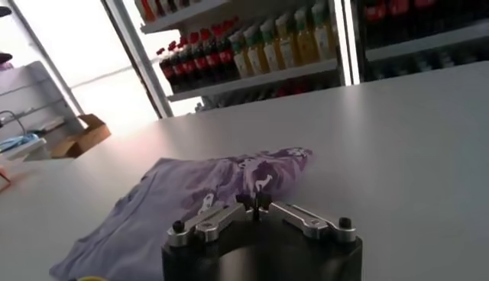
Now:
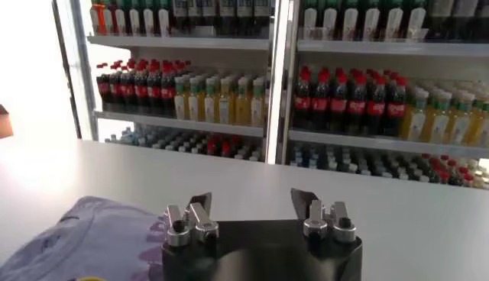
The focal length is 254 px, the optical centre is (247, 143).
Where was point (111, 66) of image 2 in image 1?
[168, 49]
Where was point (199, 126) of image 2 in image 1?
[265, 79]
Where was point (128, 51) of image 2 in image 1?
[177, 30]
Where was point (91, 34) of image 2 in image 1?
[142, 25]
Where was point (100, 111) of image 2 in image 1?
[171, 94]
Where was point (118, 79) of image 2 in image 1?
[178, 59]
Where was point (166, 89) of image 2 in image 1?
[224, 52]
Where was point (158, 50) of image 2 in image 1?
[203, 17]
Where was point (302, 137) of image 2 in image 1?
[384, 54]
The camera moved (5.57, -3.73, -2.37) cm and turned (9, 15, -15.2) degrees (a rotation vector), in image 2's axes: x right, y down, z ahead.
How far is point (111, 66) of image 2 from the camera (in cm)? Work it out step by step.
In image 1: (168, 49)
Lens distortion: small
Without the rotation = (168, 49) rotated by (-9, -15, 15.2) degrees = (120, 57)
Shift in x = 120 - 111 = 9 px, too small to triangulate
Depth: about 123.0 cm
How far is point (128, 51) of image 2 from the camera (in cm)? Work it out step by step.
In image 1: (177, 30)
Lens distortion: small
Without the rotation = (177, 30) rotated by (-9, -15, 15.2) degrees = (136, 43)
Shift in x = 136 - 128 = 8 px, too small to triangulate
Depth: about 153.0 cm
